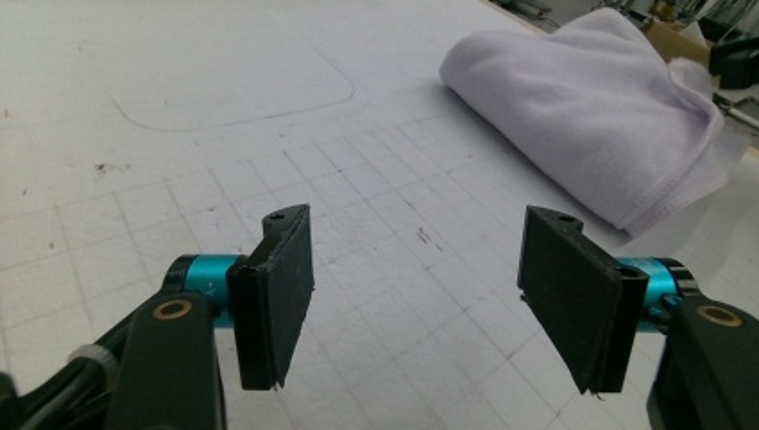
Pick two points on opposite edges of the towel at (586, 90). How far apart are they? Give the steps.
Real size ~ 15.7 cm
Opposite edges: (515, 32), (712, 191)
Apparent size = sqrt((712 - 515)**2 + (191 - 32)**2) = 253 px
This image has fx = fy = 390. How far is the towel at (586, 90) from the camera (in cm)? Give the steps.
Depth = focal length * real size / apparent size = 390 * 15.7 / 253 = 24.2 cm
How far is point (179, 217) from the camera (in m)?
0.158
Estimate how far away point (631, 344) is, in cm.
7.0
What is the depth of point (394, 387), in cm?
12.9
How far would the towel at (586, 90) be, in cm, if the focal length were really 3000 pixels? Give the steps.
Depth = focal length * real size / apparent size = 3000 * 15.7 / 253 = 186.2 cm
